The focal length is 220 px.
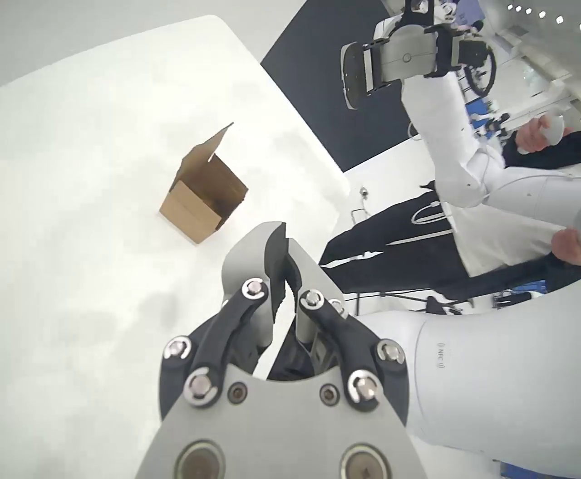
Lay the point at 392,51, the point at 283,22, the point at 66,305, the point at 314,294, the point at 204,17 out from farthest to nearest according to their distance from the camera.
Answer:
the point at 283,22 → the point at 204,17 → the point at 66,305 → the point at 392,51 → the point at 314,294

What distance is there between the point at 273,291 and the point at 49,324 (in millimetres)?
315

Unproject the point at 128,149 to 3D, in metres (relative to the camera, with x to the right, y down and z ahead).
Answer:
(-0.248, -0.150, 0.335)

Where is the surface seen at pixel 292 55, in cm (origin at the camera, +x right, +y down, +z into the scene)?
(4.5, -89.5, 99.5)

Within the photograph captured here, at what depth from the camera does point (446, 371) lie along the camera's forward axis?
30.9 cm

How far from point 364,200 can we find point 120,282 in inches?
84.84

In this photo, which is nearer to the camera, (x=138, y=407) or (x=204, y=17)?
(x=138, y=407)

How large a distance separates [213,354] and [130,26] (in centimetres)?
171.5

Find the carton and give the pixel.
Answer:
(203, 195)

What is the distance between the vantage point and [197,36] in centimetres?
45.6

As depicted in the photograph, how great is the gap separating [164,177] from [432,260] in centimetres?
81.5

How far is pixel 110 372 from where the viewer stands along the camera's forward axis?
10.35 inches

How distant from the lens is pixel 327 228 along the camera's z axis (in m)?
0.596

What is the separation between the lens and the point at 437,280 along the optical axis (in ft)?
2.374

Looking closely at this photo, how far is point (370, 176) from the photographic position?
2.340 m

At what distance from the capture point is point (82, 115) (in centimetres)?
30.2

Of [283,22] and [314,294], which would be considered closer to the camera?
[314,294]

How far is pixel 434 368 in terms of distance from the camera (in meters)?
0.323
